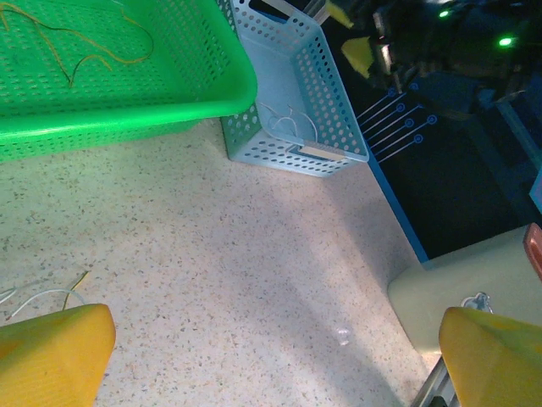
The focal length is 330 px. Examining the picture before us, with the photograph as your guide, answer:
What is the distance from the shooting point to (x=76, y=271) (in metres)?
0.267

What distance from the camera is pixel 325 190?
533 mm

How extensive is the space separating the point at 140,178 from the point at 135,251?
0.078m

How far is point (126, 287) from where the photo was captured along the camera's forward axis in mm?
285

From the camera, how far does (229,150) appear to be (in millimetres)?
424

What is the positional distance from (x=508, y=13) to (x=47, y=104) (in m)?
0.396

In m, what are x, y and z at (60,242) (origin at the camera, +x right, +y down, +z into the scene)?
(-0.173, 0.033, 0.268)

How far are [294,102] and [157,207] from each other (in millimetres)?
345

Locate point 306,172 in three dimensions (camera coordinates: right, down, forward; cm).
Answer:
(5.4, -4.6, 50.5)

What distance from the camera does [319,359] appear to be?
382mm

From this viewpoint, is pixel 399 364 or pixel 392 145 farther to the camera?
pixel 392 145

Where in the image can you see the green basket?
[127,106]

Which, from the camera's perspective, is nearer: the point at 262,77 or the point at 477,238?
the point at 262,77

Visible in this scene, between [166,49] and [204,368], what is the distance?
37.0 cm

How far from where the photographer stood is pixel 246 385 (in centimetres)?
31.4

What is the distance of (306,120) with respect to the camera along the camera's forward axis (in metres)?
0.582

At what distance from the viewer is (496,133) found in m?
0.562
